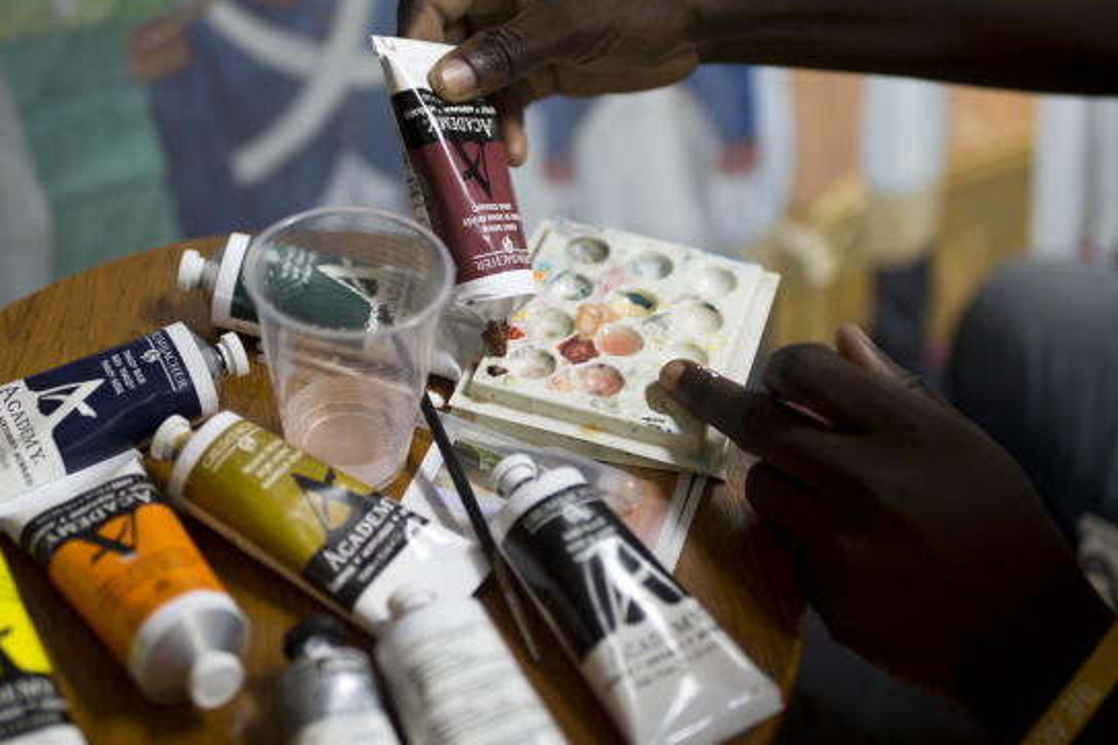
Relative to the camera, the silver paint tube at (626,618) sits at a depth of 46.4 centimeters.
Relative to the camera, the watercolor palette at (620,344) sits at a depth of 56.3 centimeters.
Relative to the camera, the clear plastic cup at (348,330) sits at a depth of 54.4 centimeters.
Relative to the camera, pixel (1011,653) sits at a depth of 48.3 centimeters.
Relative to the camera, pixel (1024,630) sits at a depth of 48.2 centimeters.
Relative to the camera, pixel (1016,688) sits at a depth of 48.3 centimeters.
